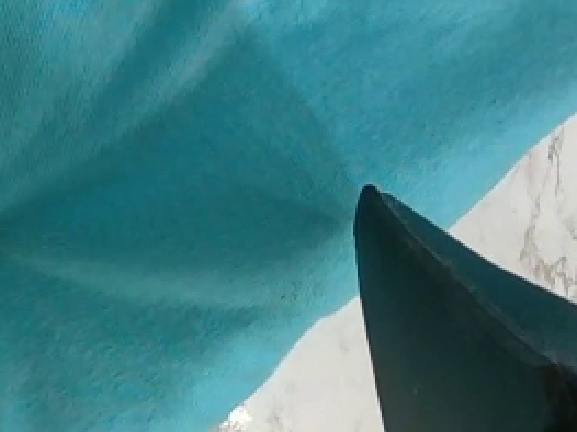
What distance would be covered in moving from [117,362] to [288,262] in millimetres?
36

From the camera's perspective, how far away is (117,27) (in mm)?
139

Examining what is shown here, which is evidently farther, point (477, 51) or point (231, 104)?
point (477, 51)

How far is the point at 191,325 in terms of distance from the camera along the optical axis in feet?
0.521

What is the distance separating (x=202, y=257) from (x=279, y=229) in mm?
16

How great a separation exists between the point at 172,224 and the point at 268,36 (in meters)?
0.037

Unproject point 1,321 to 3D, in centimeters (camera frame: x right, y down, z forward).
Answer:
(-4.9, 1.8, 14.5)

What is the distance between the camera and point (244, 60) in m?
0.151

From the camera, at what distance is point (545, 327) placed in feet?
0.308

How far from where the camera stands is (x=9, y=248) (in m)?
0.144

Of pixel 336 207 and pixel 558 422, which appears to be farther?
pixel 336 207

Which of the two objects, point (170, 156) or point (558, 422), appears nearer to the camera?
point (558, 422)

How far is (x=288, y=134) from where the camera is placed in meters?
0.157

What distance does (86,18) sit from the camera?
5.28 inches

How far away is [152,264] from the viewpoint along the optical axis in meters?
0.151

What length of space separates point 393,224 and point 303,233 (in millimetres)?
34

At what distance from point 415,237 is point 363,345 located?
149 millimetres

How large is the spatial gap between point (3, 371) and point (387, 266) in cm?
6.8

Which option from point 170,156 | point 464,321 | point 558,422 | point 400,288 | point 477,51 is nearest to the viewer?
point 558,422

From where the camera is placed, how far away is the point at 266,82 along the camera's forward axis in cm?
15.3

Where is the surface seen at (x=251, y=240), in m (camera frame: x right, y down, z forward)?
(-0.007, 0.004, 0.158)

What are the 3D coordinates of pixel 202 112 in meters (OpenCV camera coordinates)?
(-0.015, -0.018, 0.151)

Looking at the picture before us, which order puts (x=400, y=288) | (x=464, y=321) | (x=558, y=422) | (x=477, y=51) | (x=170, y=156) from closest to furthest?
(x=558, y=422), (x=464, y=321), (x=400, y=288), (x=170, y=156), (x=477, y=51)
